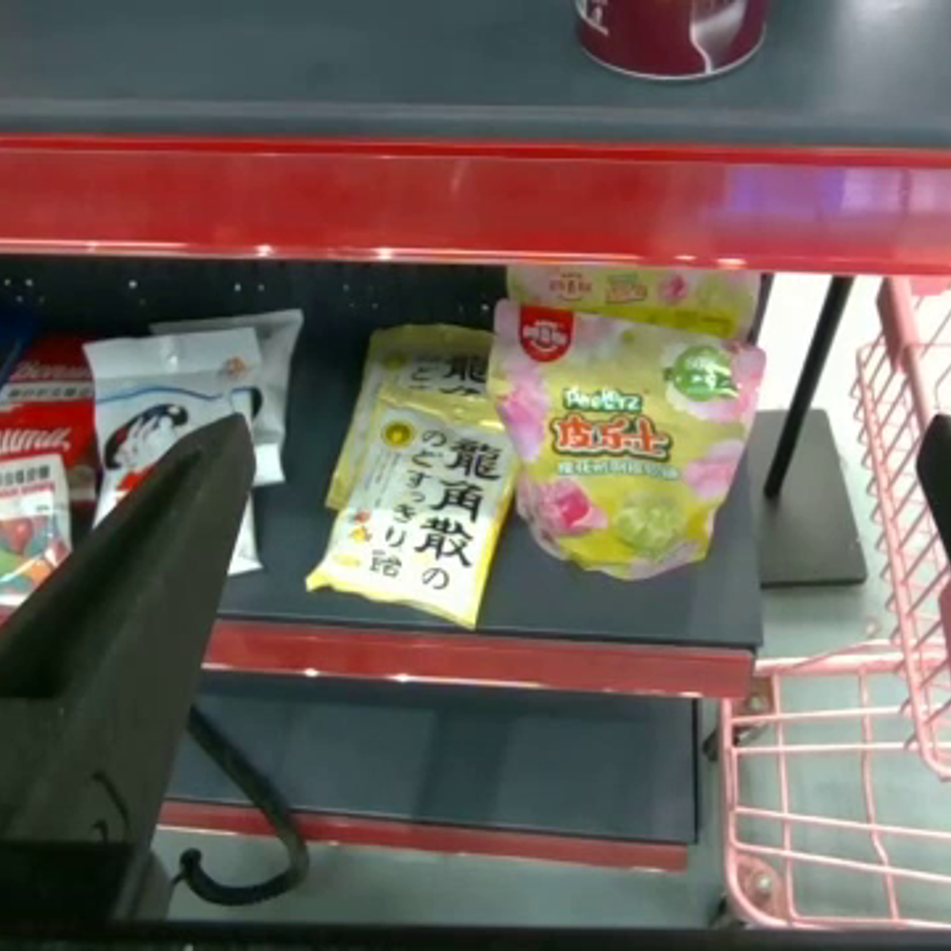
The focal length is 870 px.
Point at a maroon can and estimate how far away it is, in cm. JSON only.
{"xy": [656, 38], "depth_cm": 27.8}
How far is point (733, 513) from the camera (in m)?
0.675
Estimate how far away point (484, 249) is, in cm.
29.5
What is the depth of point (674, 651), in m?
0.617
